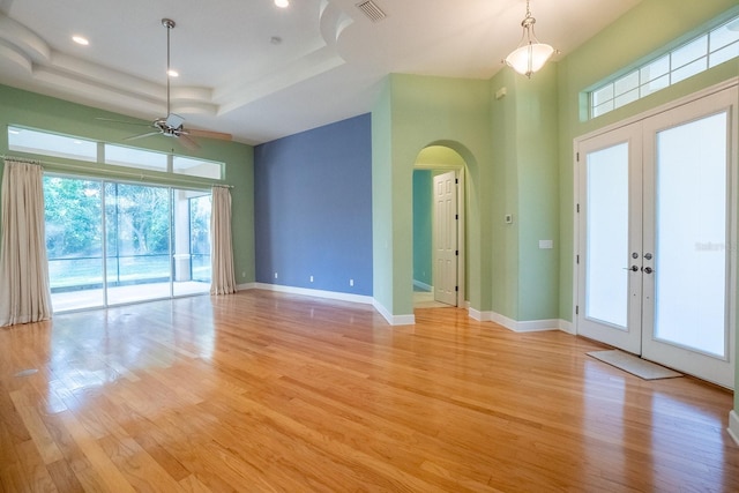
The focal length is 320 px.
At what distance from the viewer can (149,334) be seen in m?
4.26

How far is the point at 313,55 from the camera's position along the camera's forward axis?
452cm

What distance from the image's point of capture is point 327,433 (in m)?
2.06

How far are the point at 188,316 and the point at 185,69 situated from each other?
3989 mm

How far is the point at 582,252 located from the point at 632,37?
236 centimetres

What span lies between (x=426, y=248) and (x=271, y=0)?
5955 mm

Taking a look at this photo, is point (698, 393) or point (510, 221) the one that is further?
point (510, 221)

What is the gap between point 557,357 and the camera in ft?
11.0

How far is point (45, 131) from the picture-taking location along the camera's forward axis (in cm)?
514

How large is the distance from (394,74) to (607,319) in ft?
13.7

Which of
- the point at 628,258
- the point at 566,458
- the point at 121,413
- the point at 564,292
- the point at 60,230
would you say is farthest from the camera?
the point at 60,230

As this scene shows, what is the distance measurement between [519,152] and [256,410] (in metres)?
4.19

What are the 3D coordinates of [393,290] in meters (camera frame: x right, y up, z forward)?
(0.35, -0.65, 4.66)

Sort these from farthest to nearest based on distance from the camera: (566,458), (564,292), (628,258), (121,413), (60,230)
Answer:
(60,230)
(564,292)
(628,258)
(121,413)
(566,458)

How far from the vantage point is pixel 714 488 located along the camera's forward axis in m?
1.57

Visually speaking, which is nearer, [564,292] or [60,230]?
[564,292]

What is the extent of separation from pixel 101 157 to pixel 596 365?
8.03 m

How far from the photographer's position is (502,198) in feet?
14.9

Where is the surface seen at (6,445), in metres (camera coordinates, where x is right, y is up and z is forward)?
(-2.24, -1.22, 1.95)

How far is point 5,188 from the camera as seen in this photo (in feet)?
15.4

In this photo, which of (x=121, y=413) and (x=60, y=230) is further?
(x=60, y=230)

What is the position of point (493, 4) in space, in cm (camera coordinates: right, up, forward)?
(123, 239, 312)

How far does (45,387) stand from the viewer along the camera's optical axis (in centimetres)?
274
